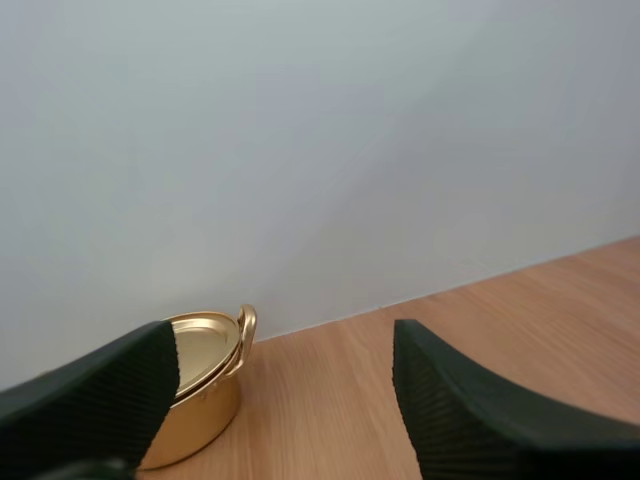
Input: Depth reading at the point at 18,156? Reply in plain English.
Output: 411 mm from the camera.
Input: So which is further, the point at 245,291 or the point at 380,398? Reply in plain English.
Output: Looks like the point at 245,291.
Input: how far away is the point at 345,285 from the camera in this shot
Reply in plain English.
Output: 514 mm, roughly.
Input: Nearer to camera: the point at 470,175, or the point at 400,16? Reply in plain English.
Output: The point at 400,16, it seems.
Input: What depth would a depth sensor at the camera report for the point at 12,320? Reply in plain English.
Output: Depth: 462 mm.
Input: dist the point at 345,285 to the point at 470,175? Reply in plain English.
Output: Just about 215 mm.
